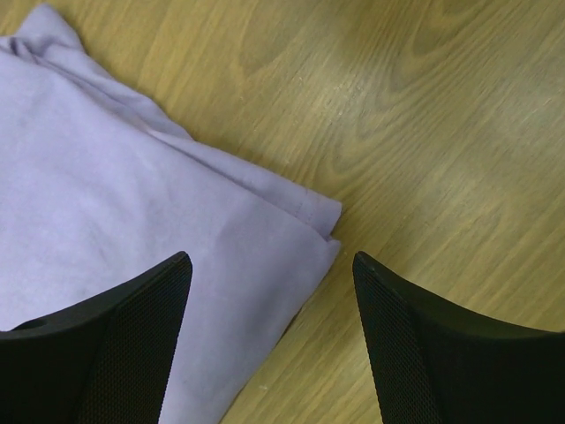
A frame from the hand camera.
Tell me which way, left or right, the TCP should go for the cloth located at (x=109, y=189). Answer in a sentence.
The lateral correction needed for the cloth located at (x=109, y=189) is to the left.
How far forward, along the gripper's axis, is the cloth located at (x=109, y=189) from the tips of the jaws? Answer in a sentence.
In the pointing direction, the distance still to close between the jaws and the cloth located at (x=109, y=189) is 0.044 metres.
